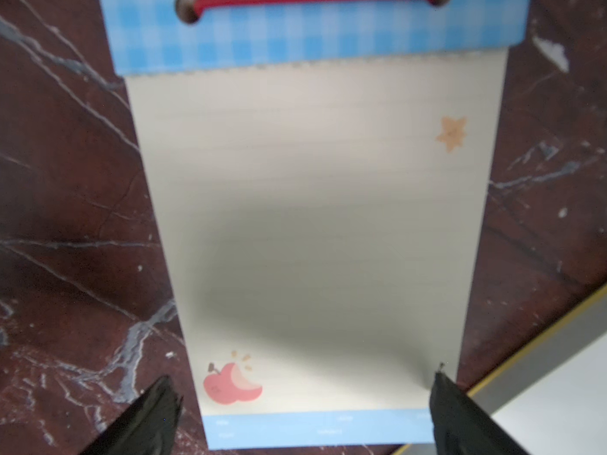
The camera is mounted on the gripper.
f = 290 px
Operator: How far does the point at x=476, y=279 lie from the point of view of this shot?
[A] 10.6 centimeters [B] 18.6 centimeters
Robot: A
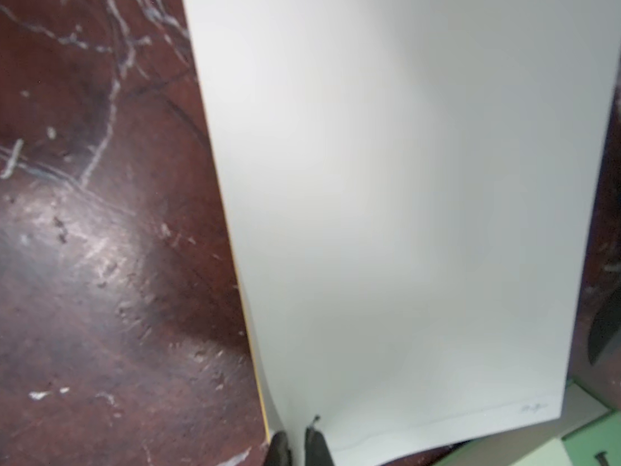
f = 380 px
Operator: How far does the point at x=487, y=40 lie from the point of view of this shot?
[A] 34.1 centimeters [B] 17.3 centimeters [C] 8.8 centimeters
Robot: C
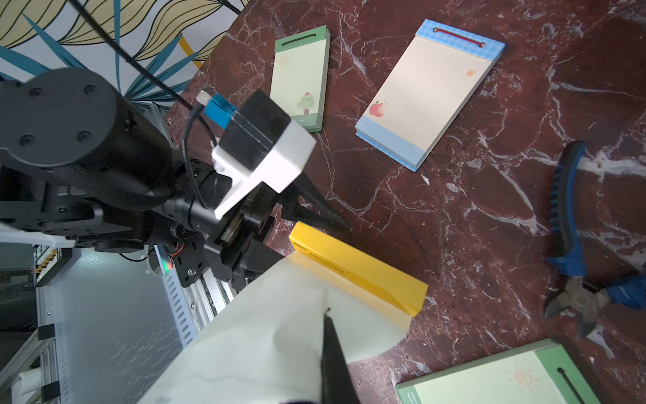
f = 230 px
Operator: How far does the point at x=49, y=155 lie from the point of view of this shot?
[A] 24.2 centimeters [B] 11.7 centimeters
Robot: B
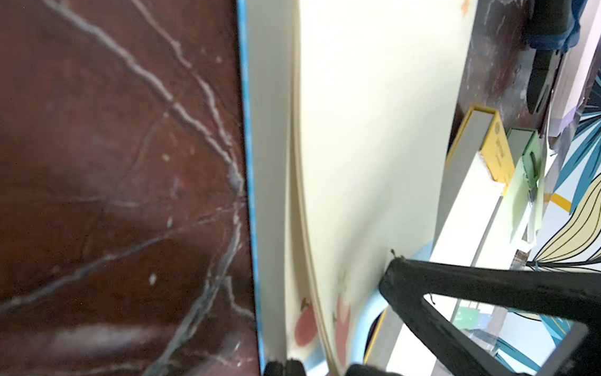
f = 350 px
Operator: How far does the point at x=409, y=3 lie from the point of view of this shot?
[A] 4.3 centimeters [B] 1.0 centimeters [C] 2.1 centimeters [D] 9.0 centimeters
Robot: D
